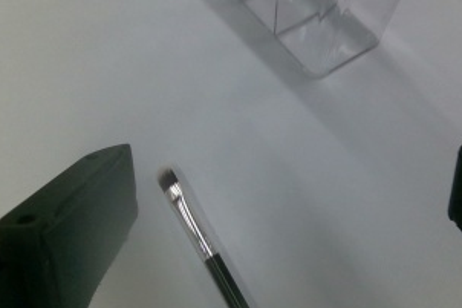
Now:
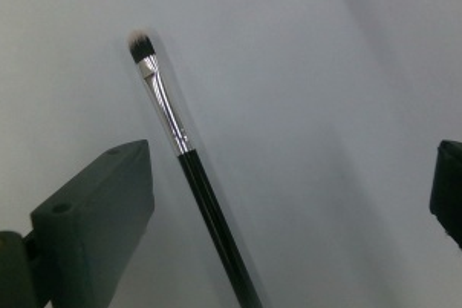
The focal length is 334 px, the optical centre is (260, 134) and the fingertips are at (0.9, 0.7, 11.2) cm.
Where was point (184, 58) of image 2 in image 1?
[201, 181]
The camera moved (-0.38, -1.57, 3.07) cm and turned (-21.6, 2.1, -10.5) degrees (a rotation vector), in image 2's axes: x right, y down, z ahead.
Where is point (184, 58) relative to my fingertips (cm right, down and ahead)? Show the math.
Same point in image 1: (201, 181)
Lens distortion: small
Without the rotation = (201, 181) rotated by (21.6, -2.1, 10.5) degrees = (191, 41)
Shift in y = 41 − 58 = -17 px
Pixels from centre = 41 − 134 = -93 px
Depth = (focal length × move down − pixels from centre × move ahead) / shift = (334 × (-1.57) − (-93) × 3.07) / (-17) = (-524.38 − (-285.51)) / (-17) = -238.87 / (-17) = 14.1 cm
Right of the camera = (x − centre x) × depth / focal length = (184 − 260) × 14.1 / 334 = -3.2 cm
Down from the camera = (y − centre y) × depth / focal length = (58 − 134) × 14.1 / 334 = -3.2 cm
Offset = (right, down, depth) − fingertips = (-3.2, -3.2, 14.1) − (0.9, 0.7, 11.2) = (-4.1, -3.9, 2.9) cm
Would closing now pinch that exact spot? no
